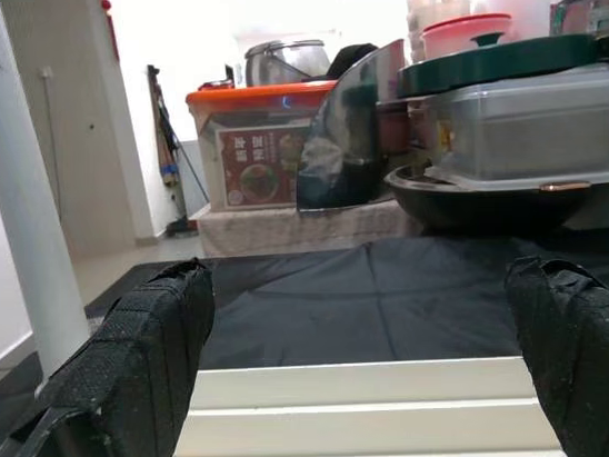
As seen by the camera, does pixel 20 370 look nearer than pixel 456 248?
Yes

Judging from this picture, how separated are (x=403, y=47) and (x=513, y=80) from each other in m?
0.391

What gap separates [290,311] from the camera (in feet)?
1.536

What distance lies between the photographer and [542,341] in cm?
8.4

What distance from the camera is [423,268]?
0.550m

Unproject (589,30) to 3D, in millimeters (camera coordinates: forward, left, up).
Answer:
(639, -414, 287)

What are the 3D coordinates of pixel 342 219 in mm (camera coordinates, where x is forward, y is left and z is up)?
(1002, -87, 19)

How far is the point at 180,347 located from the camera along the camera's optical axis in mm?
85

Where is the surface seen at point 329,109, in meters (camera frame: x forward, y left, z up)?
(0.953, -0.054, 0.251)

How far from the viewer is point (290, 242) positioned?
3.329 ft

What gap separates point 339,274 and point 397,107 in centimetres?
53.9

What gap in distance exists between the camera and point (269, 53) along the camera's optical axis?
1.331m

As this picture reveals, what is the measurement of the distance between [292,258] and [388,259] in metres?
0.131

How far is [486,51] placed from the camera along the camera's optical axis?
0.590m

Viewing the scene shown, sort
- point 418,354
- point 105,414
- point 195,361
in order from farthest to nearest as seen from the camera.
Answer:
point 418,354 > point 195,361 > point 105,414

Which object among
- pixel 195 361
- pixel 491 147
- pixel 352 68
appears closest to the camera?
pixel 195 361

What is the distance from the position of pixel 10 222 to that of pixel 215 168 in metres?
0.728

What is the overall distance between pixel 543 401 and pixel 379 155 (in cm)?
91.5

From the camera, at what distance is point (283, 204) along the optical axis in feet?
3.376

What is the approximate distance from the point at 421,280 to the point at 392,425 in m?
0.276

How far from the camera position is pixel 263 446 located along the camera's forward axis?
0.885ft

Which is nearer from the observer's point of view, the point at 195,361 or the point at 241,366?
the point at 195,361

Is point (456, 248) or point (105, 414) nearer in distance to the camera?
point (105, 414)
